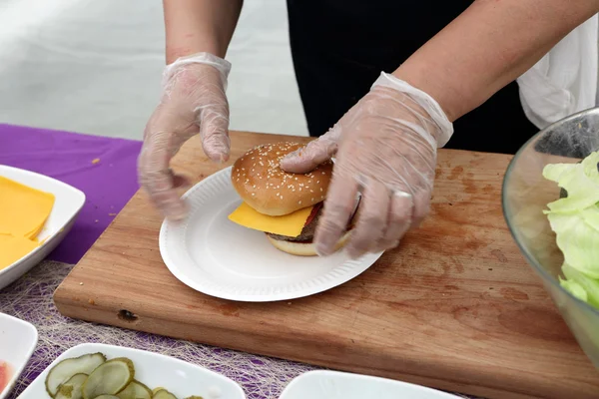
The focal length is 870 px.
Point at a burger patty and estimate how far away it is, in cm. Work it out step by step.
Position in the image: (305, 230)
Edge pixels: (270, 236), (351, 220)
Size in the image = √((351 − 270)² + (236 − 220)²) = 83 px
True size ≈ 8.5 cm
Depth = focal length × true size / size in the image = 870 × 8.5 / 83 = 89.1 cm
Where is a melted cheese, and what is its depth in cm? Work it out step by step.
Position in the image: (271, 221)
Edge pixels: (229, 216), (304, 223)
Size in the image = √((304 − 229)² + (223 − 216)²) = 75 px
True size ≈ 7.7 cm
Depth = focal length × true size / size in the image = 870 × 7.7 / 75 = 89.3 cm
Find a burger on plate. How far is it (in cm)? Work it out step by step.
Position in the image: (281, 199)
Edge pixels: (246, 153), (335, 249)
Size in the image = √((335 − 246)² + (249 − 153)²) = 131 px
True size ≈ 13.3 cm
Depth = focal length × true size / size in the image = 870 × 13.3 / 131 = 88.3 cm
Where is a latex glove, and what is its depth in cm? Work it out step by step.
Position in the image: (376, 167)
Edge pixels: (326, 254), (412, 87)
Size in the image = √((412 − 326)² + (254 − 87)²) = 188 px
True size ≈ 16.8 cm
Depth = focal length × true size / size in the image = 870 × 16.8 / 188 = 77.7 cm
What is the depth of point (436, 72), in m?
0.80
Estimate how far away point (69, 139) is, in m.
1.11
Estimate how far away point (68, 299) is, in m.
0.84
